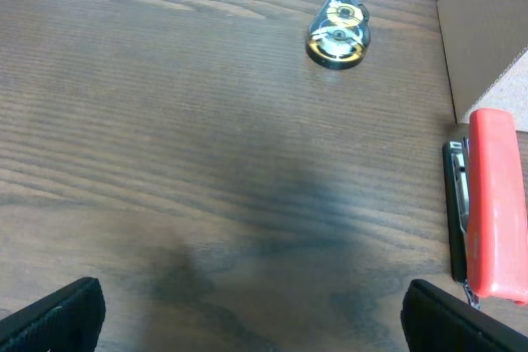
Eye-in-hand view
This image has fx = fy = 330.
Determine whether the red stapler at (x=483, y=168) is within 8 cm of the end-effector fingertips.
1. No
2. Yes
Answer:
1. No
